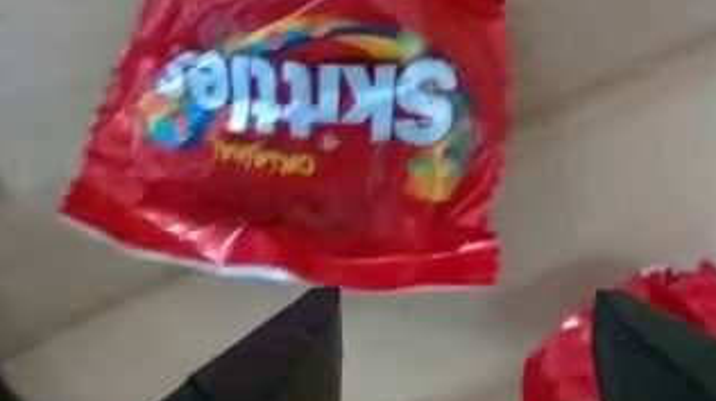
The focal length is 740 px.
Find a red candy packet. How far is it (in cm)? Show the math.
Position in the image: (297, 137)
Edge pixels: (123, 57), (501, 161)
Size in pixels = √((501 - 123)² + (161 - 57)²) = 392 px
True size ≈ 7.4 cm
Depth = focal length × true size / size in pixels = 740 × 7.4 / 392 = 14.0 cm
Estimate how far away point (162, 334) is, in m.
0.172
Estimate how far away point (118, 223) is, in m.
0.135
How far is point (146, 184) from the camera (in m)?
0.134
